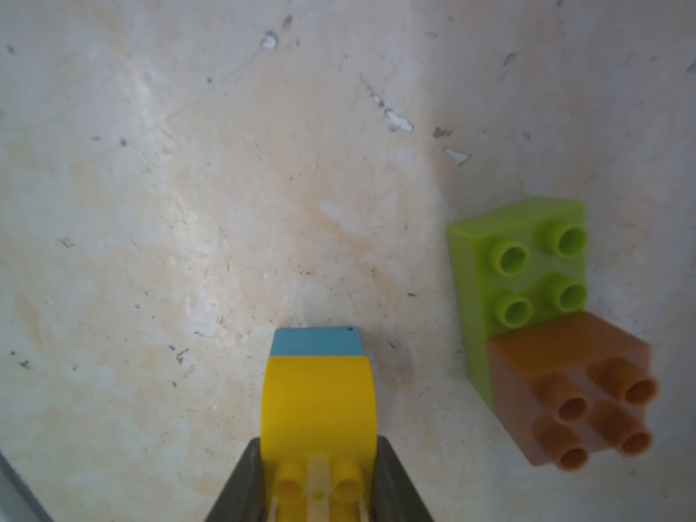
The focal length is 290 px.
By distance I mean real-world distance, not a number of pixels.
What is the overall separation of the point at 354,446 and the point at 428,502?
0.322ft

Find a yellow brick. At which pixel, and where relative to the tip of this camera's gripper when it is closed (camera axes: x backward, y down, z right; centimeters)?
(318, 403), offset (1.6, -1.8, 0.0)

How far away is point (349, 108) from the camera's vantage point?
0.294 ft

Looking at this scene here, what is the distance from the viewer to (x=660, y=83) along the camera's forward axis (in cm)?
9.8

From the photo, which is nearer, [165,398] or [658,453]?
[165,398]

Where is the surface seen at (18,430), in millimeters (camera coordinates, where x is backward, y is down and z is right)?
(-108, 67, -139)

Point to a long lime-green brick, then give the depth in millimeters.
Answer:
(516,253), 89 millimeters

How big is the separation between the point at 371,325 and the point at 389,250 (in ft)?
0.09

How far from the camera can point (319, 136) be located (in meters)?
0.09

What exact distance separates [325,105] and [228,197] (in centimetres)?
4.0

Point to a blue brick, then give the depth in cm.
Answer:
[316,342], 9.8 cm

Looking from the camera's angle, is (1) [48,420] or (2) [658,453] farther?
(2) [658,453]

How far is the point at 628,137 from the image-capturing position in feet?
0.34

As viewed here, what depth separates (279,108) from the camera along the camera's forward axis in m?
0.09

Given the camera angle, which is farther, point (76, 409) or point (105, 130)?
point (76, 409)

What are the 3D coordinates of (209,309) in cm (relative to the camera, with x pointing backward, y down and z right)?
(-10.2, 1.7, -5.1)

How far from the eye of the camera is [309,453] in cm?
7.5

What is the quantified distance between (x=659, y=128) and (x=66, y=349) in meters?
0.21

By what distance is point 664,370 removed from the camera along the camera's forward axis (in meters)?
0.13

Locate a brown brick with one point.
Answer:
(577,389)

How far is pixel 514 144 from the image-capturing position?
9.8 centimetres
